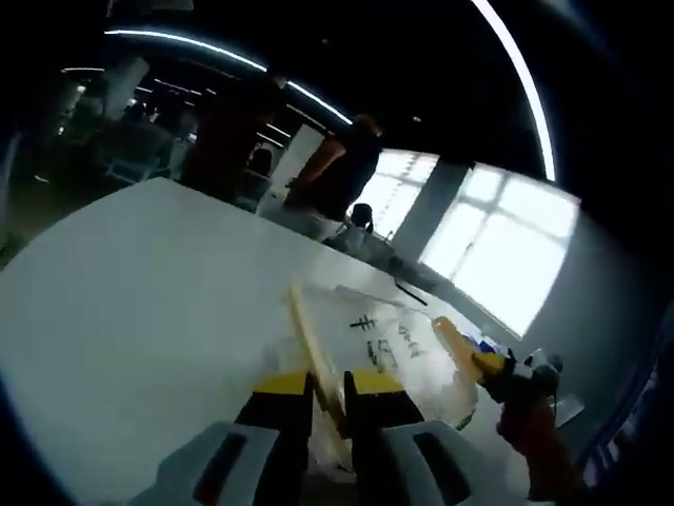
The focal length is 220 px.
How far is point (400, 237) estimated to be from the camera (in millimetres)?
3310

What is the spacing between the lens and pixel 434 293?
259.7 centimetres

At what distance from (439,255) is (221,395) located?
2.978 meters

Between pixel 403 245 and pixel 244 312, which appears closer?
pixel 244 312

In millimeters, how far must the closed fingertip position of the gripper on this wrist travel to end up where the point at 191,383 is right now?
135

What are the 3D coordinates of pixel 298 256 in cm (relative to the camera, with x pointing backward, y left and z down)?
(-66.8, 10.6, -3.0)

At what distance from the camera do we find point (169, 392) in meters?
0.123

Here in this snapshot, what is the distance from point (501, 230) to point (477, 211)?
0.450 meters

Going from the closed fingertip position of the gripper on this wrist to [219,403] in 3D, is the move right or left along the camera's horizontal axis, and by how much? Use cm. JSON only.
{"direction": "left", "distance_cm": 9.6}

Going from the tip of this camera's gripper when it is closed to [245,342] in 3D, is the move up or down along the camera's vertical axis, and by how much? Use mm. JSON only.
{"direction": "down", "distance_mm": 39}

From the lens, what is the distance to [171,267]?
26.6cm

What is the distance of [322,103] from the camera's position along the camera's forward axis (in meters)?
3.364

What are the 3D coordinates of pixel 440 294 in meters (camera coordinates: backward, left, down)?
(-2.525, -1.331, 0.348)

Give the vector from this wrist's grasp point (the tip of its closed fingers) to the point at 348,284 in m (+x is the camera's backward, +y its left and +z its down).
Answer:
(-0.569, -0.048, 0.004)

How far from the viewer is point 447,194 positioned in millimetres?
2800

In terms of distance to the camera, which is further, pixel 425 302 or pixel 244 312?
pixel 425 302

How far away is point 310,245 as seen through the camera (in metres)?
0.897

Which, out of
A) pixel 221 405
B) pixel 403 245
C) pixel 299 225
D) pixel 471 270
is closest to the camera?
pixel 221 405

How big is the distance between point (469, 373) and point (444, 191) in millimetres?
3231

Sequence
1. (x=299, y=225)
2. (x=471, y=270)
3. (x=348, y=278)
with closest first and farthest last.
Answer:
(x=348, y=278) → (x=299, y=225) → (x=471, y=270)

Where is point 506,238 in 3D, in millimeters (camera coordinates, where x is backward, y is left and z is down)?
(-1989, -1993, -322)

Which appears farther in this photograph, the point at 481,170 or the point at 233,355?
the point at 481,170

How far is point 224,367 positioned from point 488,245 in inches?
110.39

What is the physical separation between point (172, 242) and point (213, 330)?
8.29 inches

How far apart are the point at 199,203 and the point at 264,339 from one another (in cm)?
55.2

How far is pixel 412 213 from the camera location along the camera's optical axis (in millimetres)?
3257

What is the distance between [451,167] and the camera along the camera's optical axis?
282.6cm
